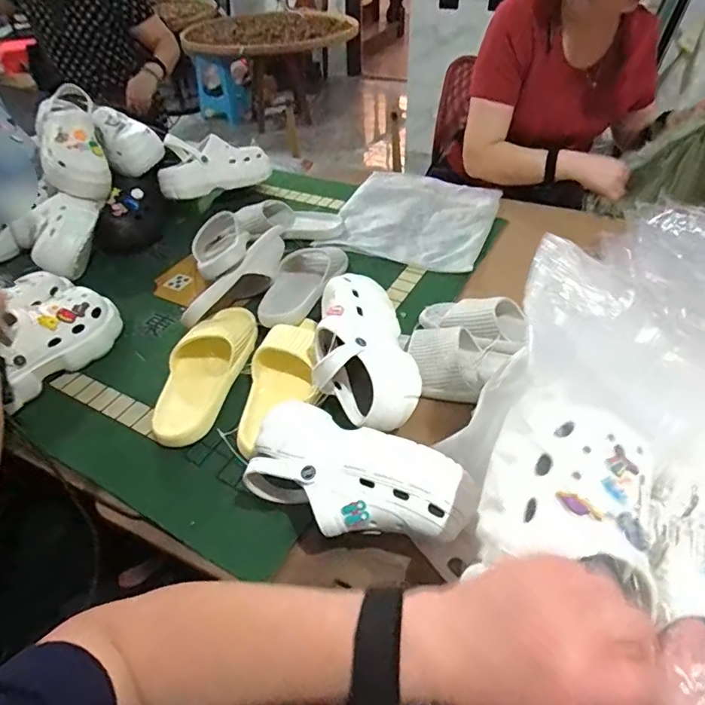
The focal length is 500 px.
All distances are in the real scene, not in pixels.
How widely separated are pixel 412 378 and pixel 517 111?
2.447ft

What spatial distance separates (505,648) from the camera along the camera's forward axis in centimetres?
26.4

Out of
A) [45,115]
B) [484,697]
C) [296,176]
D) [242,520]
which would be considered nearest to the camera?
[484,697]

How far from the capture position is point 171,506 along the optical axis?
23.94 inches

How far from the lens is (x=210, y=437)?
2.141 ft

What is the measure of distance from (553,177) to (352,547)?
851mm

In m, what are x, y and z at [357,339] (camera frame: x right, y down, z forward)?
(0.006, -0.017, 0.635)

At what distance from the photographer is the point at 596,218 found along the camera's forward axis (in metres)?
1.012

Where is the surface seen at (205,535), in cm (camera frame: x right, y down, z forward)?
(-17.2, 21.4, 58.6)

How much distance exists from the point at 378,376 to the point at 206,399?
24.2cm

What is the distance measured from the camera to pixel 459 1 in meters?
2.120

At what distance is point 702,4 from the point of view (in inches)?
65.51

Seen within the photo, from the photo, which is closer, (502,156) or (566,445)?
(566,445)

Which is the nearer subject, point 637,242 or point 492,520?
point 492,520

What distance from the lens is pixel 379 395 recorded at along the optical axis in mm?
602

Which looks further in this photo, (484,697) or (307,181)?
(307,181)

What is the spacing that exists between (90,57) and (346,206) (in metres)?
1.153

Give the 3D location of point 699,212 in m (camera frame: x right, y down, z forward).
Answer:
(0.577, -0.232, 0.833)

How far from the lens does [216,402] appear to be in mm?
675

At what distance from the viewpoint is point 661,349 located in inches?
17.58

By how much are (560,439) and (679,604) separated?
0.133 m

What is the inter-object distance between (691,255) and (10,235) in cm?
120.6

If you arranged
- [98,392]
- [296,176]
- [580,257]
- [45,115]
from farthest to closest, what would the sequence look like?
[296,176] > [45,115] > [98,392] > [580,257]
